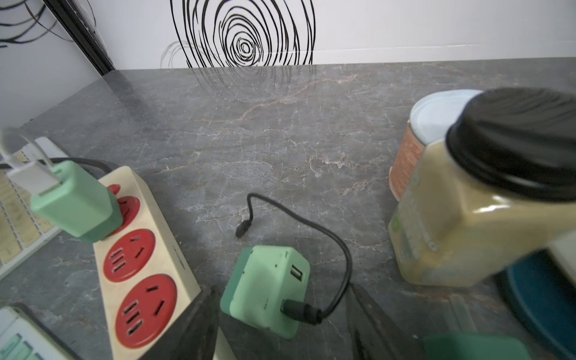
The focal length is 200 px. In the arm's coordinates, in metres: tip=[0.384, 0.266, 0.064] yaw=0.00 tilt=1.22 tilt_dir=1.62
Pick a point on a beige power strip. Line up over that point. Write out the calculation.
Beige power strip: pixel (146, 296)
Going straight down, the gripper lands at: (287, 303)
Error right in the picture ≈ -0.090 m
Error up in the picture ≈ 0.007 m
Picture right, in the arm's axes = (cos(yaw), sin(yaw)) = (cos(0.00), sin(0.00)) = (1.000, 0.000)
Picture up, in the arm's axes = (-sin(yaw), cos(yaw)) = (0.000, 1.000)
Move = error right · picture right + error up · picture up = -0.090 · (1.000, 0.000) + 0.007 · (0.000, 1.000) = (-0.090, 0.007) m
Target = tip + move = (0.384, 0.266) + (-0.090, 0.007) = (0.294, 0.273) m
Length of the move = √((-0.090)² + 0.007²) = 0.090 m
Lined up before the move (within 0.02 m)? 0.090 ≥ 0.02, so no
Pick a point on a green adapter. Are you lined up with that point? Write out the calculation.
Green adapter: pixel (268, 279)
Going straight down, the gripper lands at: (287, 303)
Error right in the picture ≈ -0.010 m
Error up in the picture ≈ 0.011 m
Picture right, in the arm's axes = (cos(yaw), sin(yaw)) = (cos(0.00), sin(0.00)) = (1.000, 0.000)
Picture up, in the arm's axes = (-sin(yaw), cos(yaw)) = (0.000, 1.000)
Move = error right · picture right + error up · picture up = -0.010 · (1.000, 0.000) + 0.011 · (0.000, 1.000) = (-0.010, 0.011) m
Target = tip + move = (0.384, 0.266) + (-0.010, 0.011) = (0.374, 0.277) m
Length of the move = √((-0.010)² + 0.011²) = 0.015 m
Lined up (within 0.02 m)? 0.015 < 0.02, so yes
